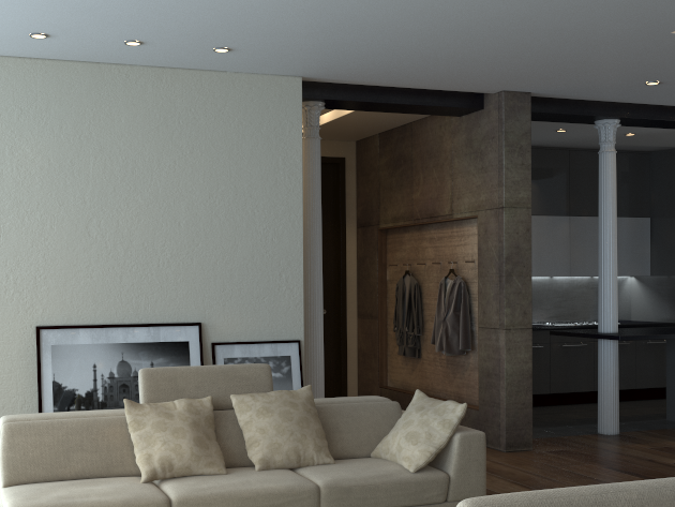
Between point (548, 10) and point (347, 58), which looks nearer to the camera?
point (548, 10)

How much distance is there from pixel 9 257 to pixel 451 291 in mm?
4044

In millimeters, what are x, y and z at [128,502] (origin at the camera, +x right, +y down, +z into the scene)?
(-1016, 1207, 4513)

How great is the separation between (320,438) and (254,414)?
409 mm

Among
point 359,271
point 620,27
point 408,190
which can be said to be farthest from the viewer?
point 359,271

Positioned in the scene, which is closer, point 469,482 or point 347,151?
point 469,482

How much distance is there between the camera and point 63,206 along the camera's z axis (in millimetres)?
6573

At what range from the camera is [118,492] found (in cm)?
461

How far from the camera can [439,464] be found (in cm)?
535

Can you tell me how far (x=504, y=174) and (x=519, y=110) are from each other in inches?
21.6

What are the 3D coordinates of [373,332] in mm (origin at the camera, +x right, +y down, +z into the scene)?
(383, 857, 10262)

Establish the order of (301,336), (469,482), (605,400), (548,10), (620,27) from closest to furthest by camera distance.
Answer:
(469,482) < (548,10) < (620,27) < (301,336) < (605,400)

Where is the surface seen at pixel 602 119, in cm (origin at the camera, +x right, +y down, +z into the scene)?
(242, -122, 894)

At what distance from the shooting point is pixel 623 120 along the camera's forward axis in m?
9.02

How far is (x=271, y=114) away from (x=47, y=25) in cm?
198

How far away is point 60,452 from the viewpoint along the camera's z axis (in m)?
4.92

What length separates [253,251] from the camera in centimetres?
712

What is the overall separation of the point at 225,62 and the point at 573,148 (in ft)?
19.7

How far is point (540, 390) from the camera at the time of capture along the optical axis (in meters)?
10.8

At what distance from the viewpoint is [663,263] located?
11.8 m

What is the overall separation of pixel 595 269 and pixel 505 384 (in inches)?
164

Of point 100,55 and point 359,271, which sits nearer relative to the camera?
point 100,55

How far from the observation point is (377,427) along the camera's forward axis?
18.6 feet
